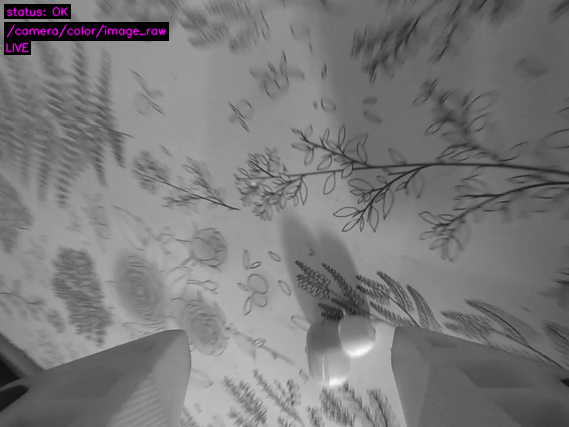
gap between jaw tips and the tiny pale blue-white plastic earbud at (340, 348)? I'd put it at 2.6 cm.
